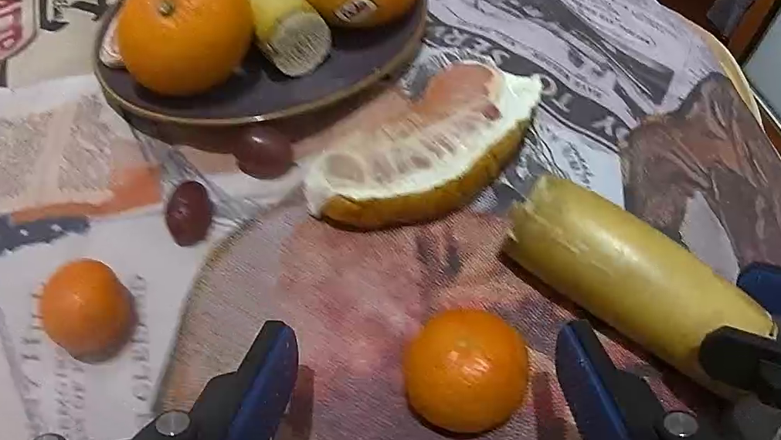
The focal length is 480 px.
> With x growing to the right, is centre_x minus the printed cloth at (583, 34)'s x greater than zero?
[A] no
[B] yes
A
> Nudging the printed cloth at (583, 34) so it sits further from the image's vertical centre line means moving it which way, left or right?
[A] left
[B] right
B
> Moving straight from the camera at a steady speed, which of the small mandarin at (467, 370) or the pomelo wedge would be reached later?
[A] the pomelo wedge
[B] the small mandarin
A
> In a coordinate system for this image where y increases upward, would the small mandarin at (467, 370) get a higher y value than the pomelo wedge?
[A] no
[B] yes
A
